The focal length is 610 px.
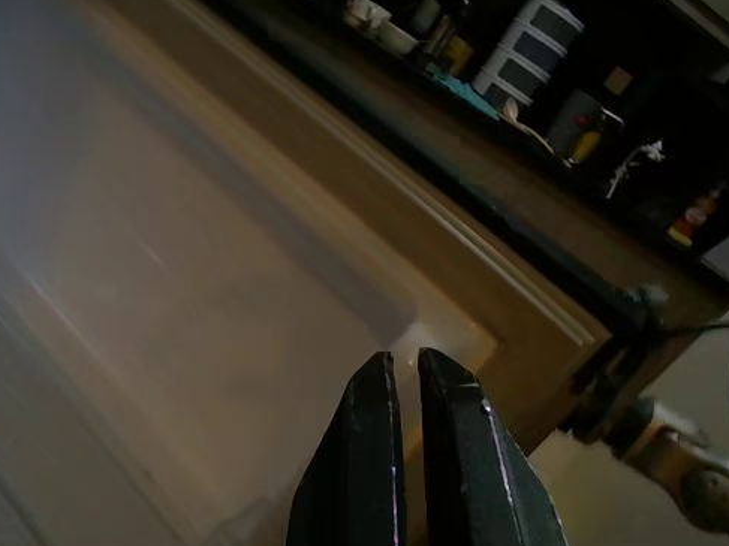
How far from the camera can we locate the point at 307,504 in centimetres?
7.6

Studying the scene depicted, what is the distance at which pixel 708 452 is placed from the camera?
1.498ft

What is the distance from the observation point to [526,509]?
0.231 ft

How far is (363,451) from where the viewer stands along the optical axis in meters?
0.08

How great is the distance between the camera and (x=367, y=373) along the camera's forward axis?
0.328ft

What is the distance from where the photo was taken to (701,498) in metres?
0.44

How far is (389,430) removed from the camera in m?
0.08

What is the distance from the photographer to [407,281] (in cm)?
25.9
